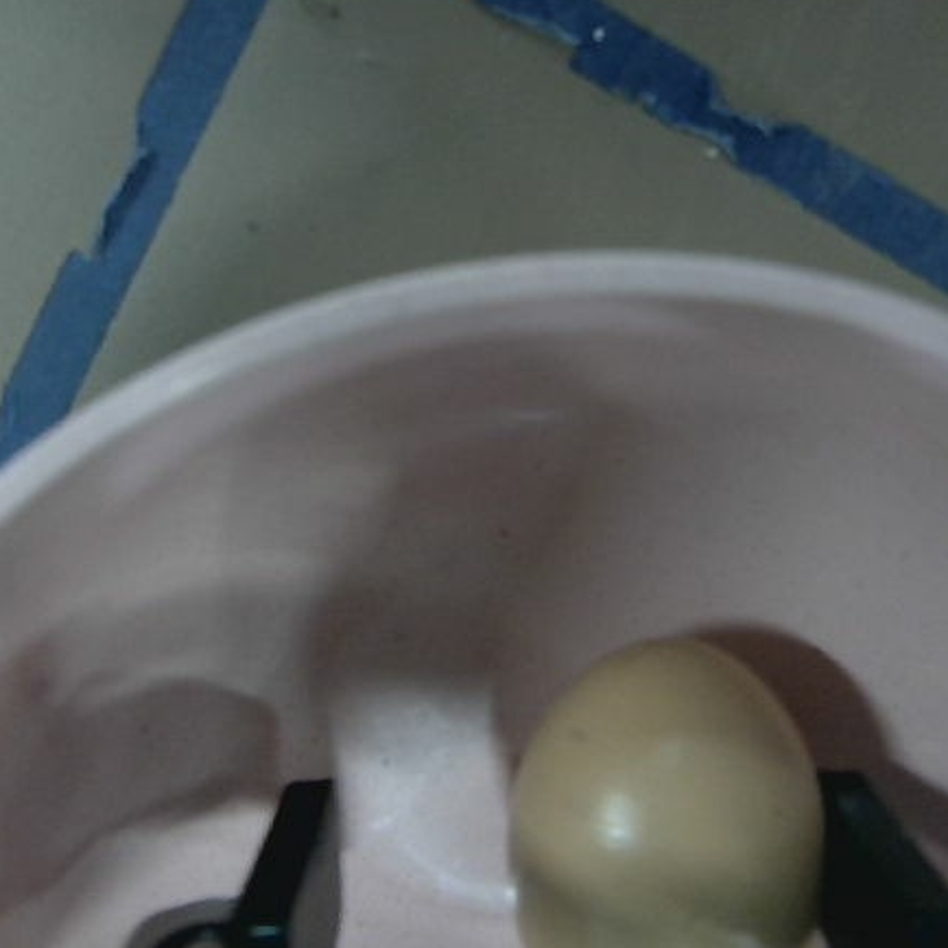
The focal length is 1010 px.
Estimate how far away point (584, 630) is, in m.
0.16
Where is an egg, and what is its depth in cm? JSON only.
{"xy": [667, 824], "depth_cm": 13.8}
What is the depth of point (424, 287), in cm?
14.8
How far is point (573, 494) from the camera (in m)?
0.16
